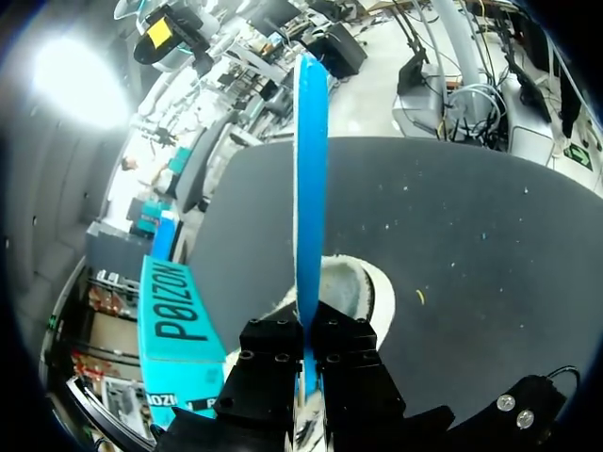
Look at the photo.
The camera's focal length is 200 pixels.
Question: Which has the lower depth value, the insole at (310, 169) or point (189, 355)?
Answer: the insole at (310, 169)

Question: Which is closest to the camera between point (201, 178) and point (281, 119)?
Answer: point (201, 178)

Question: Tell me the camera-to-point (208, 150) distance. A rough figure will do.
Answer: 1.02 meters

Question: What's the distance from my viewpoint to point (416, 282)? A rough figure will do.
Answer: 0.14 meters

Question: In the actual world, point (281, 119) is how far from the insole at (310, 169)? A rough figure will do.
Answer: 2.30 meters

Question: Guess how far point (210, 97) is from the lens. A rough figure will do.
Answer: 2.66 meters

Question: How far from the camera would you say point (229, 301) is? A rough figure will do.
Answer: 0.33 meters

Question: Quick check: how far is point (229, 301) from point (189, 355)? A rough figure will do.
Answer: 0.13 meters

